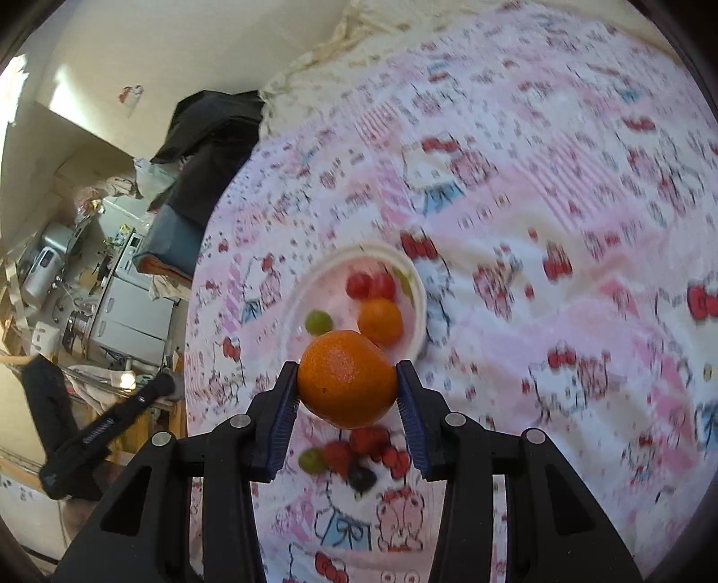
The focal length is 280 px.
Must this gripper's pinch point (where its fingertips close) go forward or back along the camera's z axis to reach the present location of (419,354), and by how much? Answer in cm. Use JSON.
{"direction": "forward", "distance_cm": 10.8}

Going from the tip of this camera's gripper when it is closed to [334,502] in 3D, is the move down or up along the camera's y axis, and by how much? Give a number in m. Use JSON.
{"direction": "down", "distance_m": 0.158}

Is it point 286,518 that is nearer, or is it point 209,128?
point 286,518

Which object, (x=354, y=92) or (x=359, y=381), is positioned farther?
(x=354, y=92)

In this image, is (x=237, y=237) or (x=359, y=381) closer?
(x=359, y=381)

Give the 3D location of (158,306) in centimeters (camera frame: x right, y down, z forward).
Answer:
(-190.2, 8.5, 231.6)

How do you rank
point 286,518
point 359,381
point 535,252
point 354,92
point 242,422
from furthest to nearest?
point 354,92
point 286,518
point 535,252
point 359,381
point 242,422

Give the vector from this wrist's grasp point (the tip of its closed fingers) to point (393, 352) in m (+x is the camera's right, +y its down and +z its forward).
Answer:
(0.043, 0.015, 0.130)

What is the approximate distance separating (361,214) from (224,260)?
317 millimetres

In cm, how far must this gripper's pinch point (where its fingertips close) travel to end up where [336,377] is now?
3.2

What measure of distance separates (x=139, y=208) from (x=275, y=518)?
333.0 centimetres

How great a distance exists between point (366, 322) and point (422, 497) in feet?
0.548

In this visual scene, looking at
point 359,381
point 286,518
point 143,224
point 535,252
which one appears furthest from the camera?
point 143,224

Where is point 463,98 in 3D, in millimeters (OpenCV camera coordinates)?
(173, -298, 307)

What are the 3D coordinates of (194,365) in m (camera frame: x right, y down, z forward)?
(-0.292, 0.128, 0.460)

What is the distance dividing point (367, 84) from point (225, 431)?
75.5cm

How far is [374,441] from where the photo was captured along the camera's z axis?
0.225 metres

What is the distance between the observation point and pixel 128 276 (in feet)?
6.914

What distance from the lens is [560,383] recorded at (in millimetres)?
140

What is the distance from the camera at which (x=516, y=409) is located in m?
0.157

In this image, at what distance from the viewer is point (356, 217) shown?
35.9 centimetres

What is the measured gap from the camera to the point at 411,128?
35.2cm

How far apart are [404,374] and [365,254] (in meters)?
0.230

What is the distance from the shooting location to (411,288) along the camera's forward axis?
0.264m

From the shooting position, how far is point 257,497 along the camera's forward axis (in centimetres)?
27.6

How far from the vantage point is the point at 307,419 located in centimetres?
28.9

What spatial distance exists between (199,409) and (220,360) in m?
0.116
